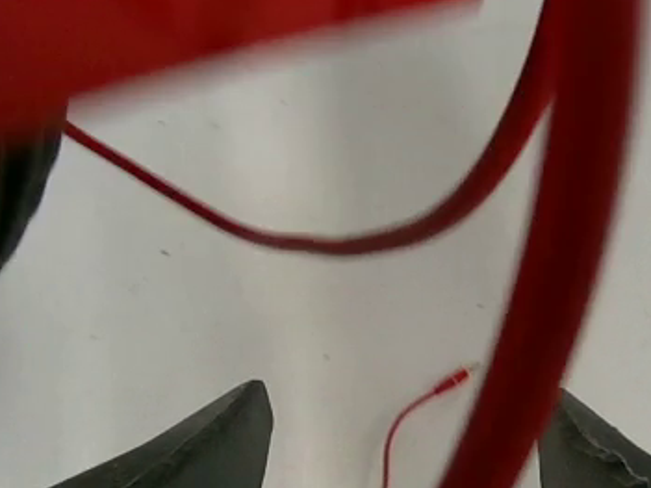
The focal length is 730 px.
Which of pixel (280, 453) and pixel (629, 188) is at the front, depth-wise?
pixel (280, 453)
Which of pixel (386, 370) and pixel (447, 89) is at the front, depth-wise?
pixel (386, 370)
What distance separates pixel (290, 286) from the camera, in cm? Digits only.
41.6
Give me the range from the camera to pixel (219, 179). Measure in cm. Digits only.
44.1
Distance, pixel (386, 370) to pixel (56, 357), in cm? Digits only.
17.0
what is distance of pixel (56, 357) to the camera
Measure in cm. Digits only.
38.7
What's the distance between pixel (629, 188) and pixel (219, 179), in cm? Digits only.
26.5
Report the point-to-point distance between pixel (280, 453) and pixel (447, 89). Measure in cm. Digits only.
26.1
